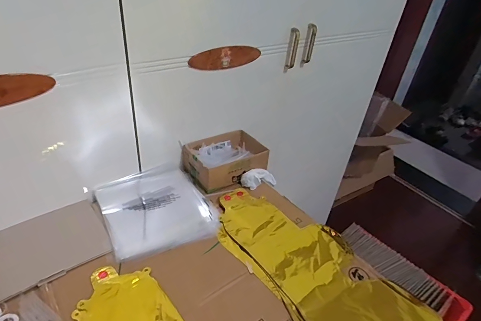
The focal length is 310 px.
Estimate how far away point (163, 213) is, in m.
0.66
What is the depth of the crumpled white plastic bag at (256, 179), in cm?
76.8
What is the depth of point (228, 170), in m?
0.77
